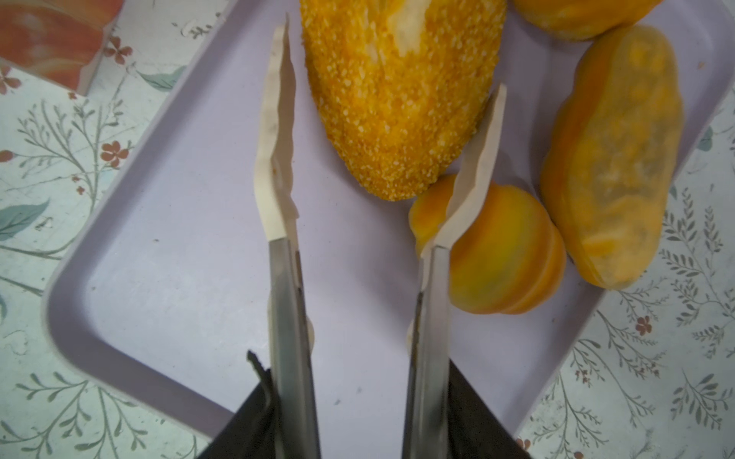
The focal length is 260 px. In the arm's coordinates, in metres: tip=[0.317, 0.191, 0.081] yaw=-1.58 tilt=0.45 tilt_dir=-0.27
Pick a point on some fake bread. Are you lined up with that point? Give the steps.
Fake bread: at (397, 99)
Going straight down, the gripper lands at: (349, 308)
Gap right in the picture ≈ 0.013 m
Gap up in the picture ≈ 0.093 m
Picture right, in the arm's axes = (cos(yaw), sin(yaw)) = (cos(-1.58), sin(-1.58)) = (-0.009, -1.000)
Picture up, in the arm's axes = (-sin(yaw), cos(yaw)) = (1.000, -0.009)
Move = gap right × picture right + gap up × picture up = 0.013 × (-0.009, -1.000) + 0.093 × (1.000, -0.009) = (0.093, -0.014) m
New position = tip + move = (0.317, 0.191) + (0.093, -0.014) = (0.410, 0.177) m
Length of the move = √(0.093² + (-0.014)²) = 0.094 m
Lined up (within 0.02 m)? 0.094 ≥ 0.02, so no
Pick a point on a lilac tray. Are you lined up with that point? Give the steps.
Lilac tray: at (178, 258)
Going straight down, the gripper lands at: (349, 308)
Gap right in the picture ≈ -0.094 m
Gap up in the picture ≈ 0.031 m
Picture right, in the arm's axes = (cos(yaw), sin(yaw)) = (cos(-1.58), sin(-1.58)) = (-0.009, -1.000)
Picture up, in the arm's axes = (-sin(yaw), cos(yaw)) = (1.000, -0.009)
Move = gap right × picture right + gap up × picture up = -0.094 × (-0.009, -1.000) + 0.031 × (1.000, -0.009) = (0.032, 0.094) m
New position = tip + move = (0.317, 0.191) + (0.032, 0.094) = (0.349, 0.285) m
Length of the move = √(0.032² + 0.094²) = 0.099 m
Lined up (within 0.02 m)? 0.099 ≥ 0.02, so no
